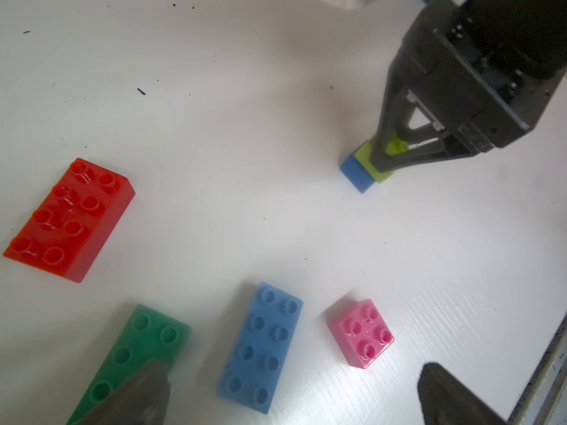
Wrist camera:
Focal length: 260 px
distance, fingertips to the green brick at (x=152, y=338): 0.09 m
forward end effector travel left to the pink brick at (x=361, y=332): 0.06 m
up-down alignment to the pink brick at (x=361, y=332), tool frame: Down 0.05 m
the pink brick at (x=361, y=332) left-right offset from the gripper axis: Right 0.04 m
